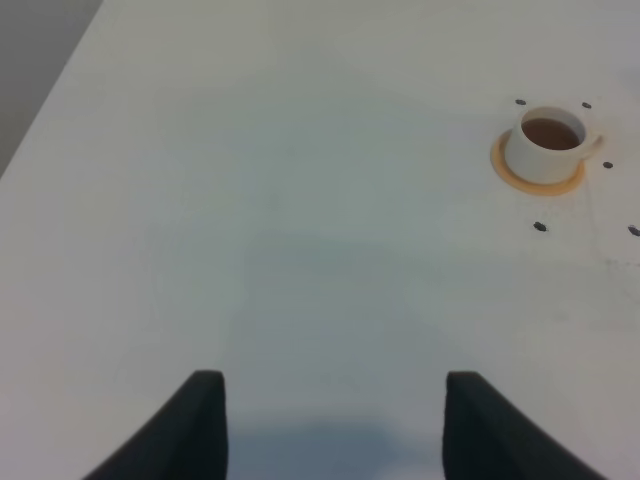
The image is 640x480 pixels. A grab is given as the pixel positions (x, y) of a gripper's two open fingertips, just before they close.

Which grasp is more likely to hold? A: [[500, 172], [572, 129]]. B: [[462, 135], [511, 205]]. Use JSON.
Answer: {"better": "A", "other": "misses"}

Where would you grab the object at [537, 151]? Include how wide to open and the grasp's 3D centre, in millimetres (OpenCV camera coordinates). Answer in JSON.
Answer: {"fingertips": [[493, 139], [598, 171]], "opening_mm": 77, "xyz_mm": [162, -66, 452]}

